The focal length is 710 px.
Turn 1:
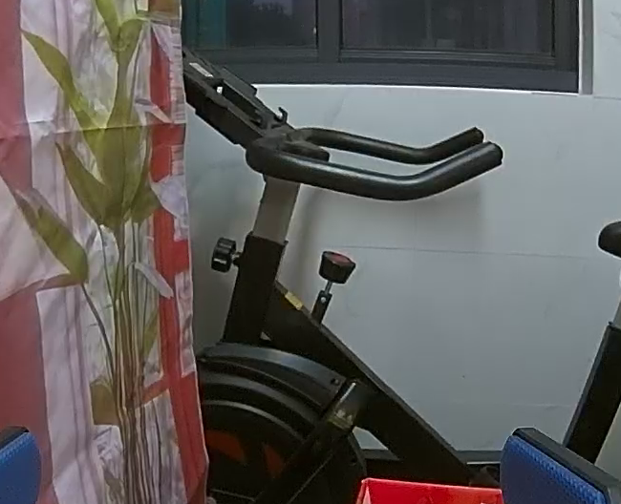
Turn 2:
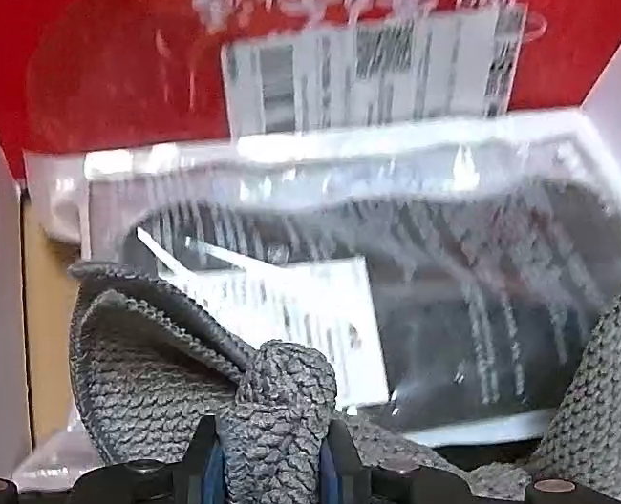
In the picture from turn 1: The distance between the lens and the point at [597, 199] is 127.3 cm.
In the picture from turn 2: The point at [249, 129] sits 29.6 cm from the camera.
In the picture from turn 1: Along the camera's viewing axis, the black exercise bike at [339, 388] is 111.6 cm out.
